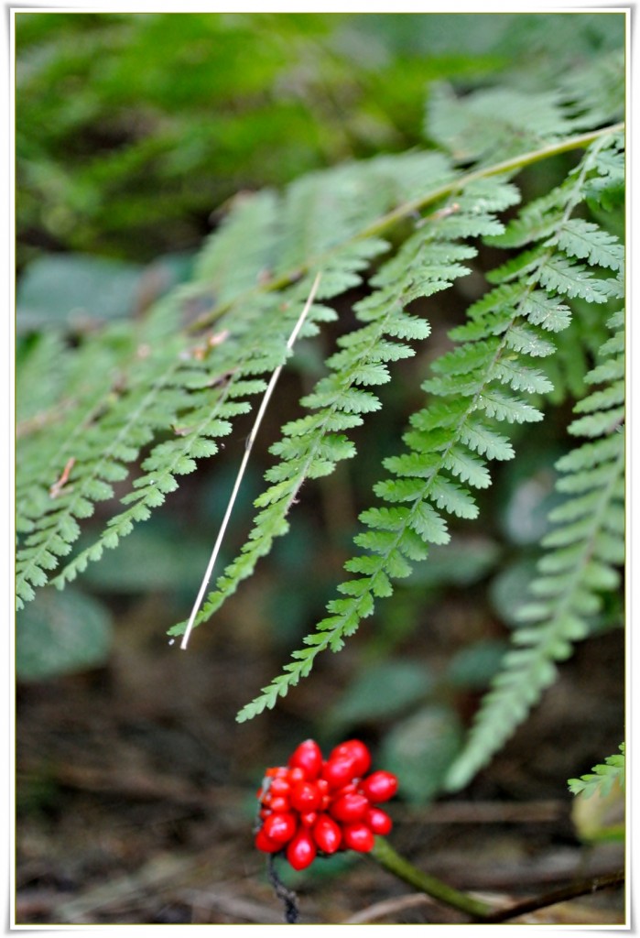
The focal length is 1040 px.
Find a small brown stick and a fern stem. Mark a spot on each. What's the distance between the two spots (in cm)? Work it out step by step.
Small brown stick: at (558, 896), depth: about 22.4 cm
Fern stem: at (409, 211), depth: about 26.6 cm
Gap in the image plane: about 16.0 cm
Depth gap = 26.6 - 22.4 = 4.2 cm
Distance = sqrt(gap in the image plane^2 + depth gap^2) = sqrt(16.0^2 + 4.2^2) = 16.5 cm
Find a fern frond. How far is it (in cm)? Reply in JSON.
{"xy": [449, 438], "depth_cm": 20.5}
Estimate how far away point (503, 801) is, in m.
0.32
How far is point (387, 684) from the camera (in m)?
0.34
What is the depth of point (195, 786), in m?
0.35
